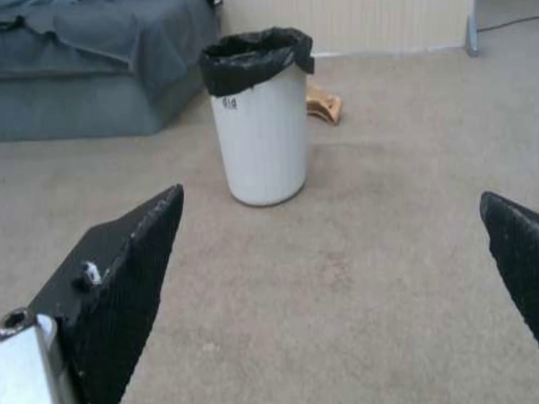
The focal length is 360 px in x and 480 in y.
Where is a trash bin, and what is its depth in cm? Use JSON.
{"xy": [253, 71], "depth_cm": 67.0}
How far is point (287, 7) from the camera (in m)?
1.683
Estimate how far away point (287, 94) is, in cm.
71.8
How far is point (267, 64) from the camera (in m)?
0.667
